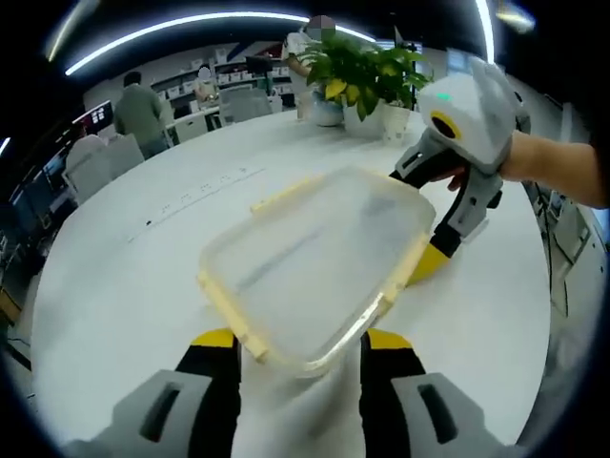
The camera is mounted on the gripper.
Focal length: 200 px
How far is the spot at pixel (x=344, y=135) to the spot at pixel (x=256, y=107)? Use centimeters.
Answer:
approx. 217.5 cm
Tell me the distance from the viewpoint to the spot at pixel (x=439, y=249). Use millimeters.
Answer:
approx. 142 mm
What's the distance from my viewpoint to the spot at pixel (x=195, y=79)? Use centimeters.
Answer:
approx. 314.8 cm
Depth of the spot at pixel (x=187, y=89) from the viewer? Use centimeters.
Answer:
approx. 317.0 cm
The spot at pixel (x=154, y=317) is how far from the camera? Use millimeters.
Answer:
approx. 154 mm
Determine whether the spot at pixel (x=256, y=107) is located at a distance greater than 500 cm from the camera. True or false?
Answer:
false
